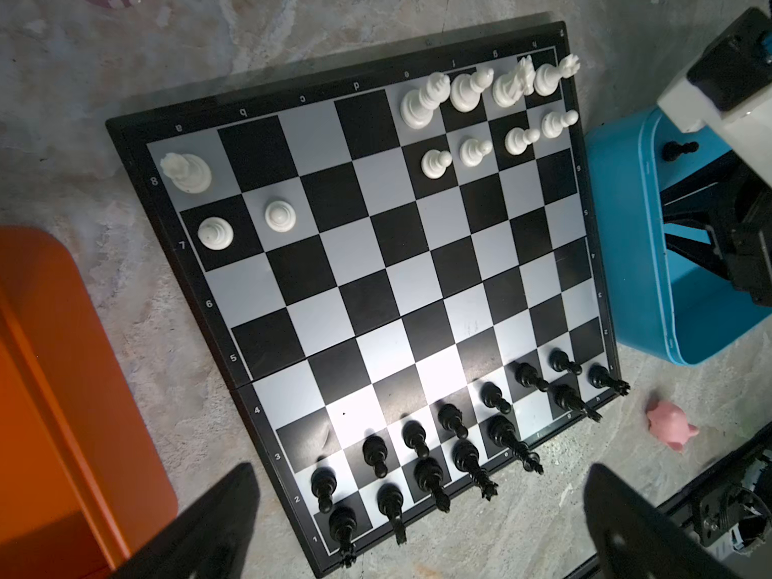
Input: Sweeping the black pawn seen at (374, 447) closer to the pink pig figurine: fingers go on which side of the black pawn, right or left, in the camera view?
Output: left
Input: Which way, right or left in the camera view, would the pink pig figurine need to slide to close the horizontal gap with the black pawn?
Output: left
